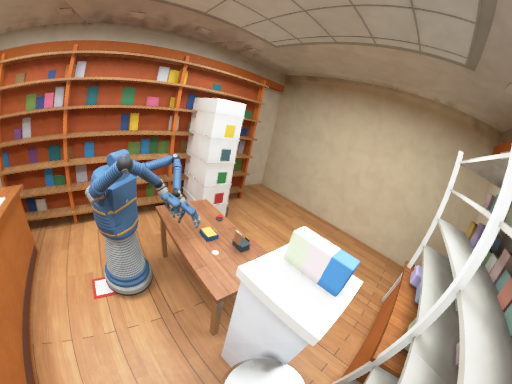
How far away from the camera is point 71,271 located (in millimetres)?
1450

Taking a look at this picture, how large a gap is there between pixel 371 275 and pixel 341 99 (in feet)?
12.117

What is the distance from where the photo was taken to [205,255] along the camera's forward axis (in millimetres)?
1542

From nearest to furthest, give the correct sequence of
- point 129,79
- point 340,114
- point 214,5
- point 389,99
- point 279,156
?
point 214,5 < point 129,79 < point 389,99 < point 340,114 < point 279,156

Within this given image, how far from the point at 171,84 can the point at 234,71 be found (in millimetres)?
1663

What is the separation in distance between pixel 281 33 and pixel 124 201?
291.9cm

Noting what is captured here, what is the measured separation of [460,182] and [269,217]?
4.020 meters

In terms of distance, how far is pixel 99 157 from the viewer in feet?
7.369

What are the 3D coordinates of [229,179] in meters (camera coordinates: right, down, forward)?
(-0.444, -0.209, 3.208)

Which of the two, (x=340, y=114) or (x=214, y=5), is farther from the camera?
(x=340, y=114)

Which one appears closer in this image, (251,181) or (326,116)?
(326,116)

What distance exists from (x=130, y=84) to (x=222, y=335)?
3472mm

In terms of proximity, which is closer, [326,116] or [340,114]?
[340,114]

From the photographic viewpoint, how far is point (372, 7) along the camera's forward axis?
0.931m

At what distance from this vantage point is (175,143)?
10.274 ft

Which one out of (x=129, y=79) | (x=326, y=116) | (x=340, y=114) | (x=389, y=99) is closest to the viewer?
(x=129, y=79)

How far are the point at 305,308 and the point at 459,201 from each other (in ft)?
12.639

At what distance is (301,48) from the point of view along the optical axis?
8.622 ft

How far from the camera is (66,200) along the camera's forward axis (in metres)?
2.062

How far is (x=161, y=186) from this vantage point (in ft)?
4.686

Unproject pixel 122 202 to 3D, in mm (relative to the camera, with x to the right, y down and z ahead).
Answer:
(-1134, 89, 1367)

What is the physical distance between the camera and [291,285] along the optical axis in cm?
78.2

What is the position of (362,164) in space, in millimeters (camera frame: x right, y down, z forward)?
(2253, -582, 3630)
